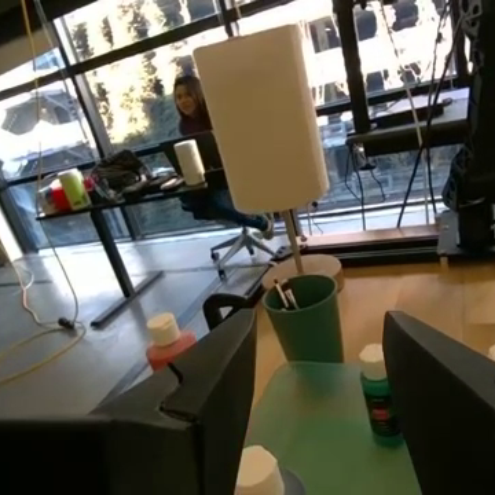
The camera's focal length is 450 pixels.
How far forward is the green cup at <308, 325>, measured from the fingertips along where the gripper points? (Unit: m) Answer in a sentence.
The remaining forward travel before the fingers are even with the green cup at <308, 325> is 0.323 m.

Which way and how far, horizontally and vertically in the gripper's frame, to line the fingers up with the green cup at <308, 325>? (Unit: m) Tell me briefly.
You'd move 0.021 m to the right and 0.179 m down.

